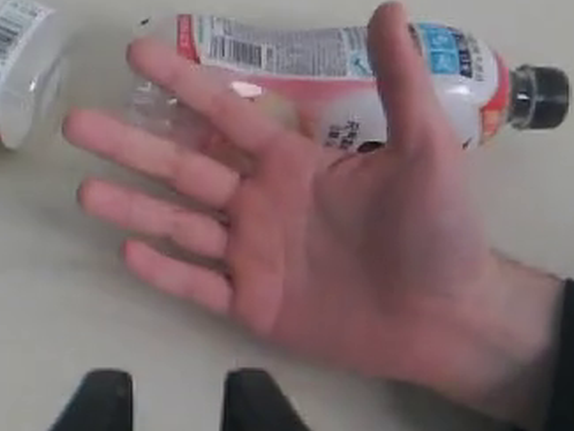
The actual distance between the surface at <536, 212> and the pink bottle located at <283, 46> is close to 155 millimeters.
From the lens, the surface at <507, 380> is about 341 millimeters away.
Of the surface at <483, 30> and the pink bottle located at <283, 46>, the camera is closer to the pink bottle located at <283, 46>.
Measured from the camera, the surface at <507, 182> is 462 millimeters away.
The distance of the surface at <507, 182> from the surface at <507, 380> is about 147 millimeters.
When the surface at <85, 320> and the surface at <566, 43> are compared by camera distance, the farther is the surface at <566, 43>.
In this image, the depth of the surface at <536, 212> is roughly 456 millimeters.
